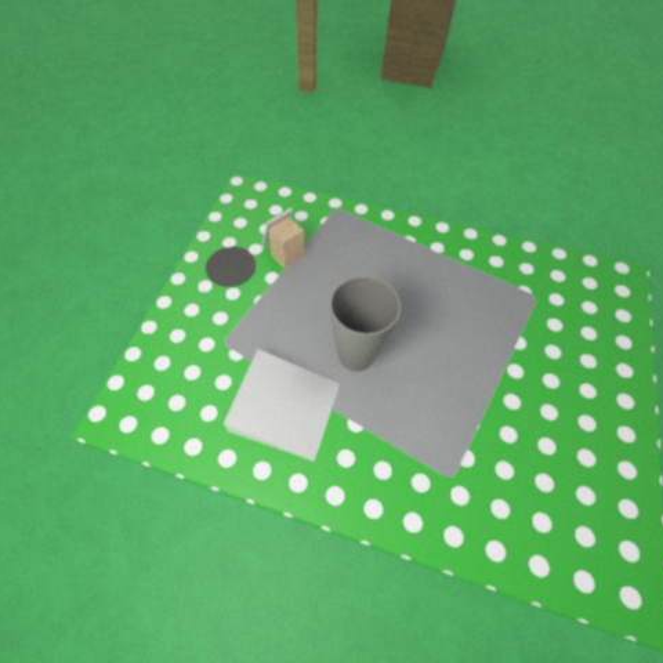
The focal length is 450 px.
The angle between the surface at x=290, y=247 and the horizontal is 90 degrees.
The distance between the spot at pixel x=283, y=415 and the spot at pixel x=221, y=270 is 0.297 m.
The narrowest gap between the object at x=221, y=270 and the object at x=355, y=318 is 0.202 m.
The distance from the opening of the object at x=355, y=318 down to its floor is 0.140 m.
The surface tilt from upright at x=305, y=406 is 75 degrees.
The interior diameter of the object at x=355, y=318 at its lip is 0.087 m.
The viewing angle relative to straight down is 31 degrees.
